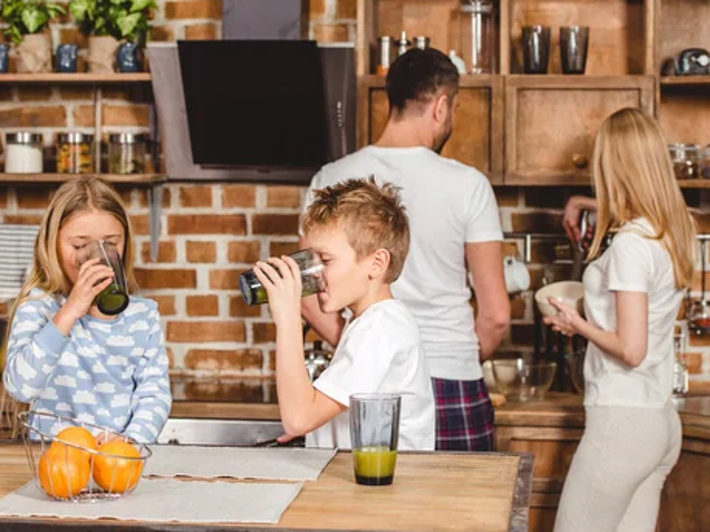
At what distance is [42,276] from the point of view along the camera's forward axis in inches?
102

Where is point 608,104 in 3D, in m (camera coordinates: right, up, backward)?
(0.69, 0.44, -3.57)

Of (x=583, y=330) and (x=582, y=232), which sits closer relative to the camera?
(x=583, y=330)

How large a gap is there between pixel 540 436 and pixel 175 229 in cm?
128

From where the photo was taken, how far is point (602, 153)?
3.09 meters

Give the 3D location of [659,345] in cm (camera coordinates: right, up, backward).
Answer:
(70, -18, -305)

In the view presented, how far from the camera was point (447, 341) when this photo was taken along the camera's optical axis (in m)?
3.06

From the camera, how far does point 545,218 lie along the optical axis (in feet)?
12.5

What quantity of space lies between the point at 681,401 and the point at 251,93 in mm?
1446

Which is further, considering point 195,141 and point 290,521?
point 195,141

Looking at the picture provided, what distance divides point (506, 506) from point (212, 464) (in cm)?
49

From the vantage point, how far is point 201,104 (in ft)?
12.1

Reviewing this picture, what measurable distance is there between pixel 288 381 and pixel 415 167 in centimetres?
113

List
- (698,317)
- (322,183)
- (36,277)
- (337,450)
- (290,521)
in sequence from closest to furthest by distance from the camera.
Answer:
(290,521)
(337,450)
(36,277)
(322,183)
(698,317)

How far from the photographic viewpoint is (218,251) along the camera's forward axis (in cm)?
391

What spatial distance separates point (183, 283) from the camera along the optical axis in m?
3.92

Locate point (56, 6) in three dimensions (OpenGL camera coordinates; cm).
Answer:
(-87, 76, -381)

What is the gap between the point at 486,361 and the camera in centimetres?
360

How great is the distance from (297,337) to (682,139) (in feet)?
6.75

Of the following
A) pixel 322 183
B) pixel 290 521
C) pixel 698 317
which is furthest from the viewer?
pixel 698 317

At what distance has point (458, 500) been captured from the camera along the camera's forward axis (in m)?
1.75

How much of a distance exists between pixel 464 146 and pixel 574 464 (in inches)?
38.7

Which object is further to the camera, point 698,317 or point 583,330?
point 698,317
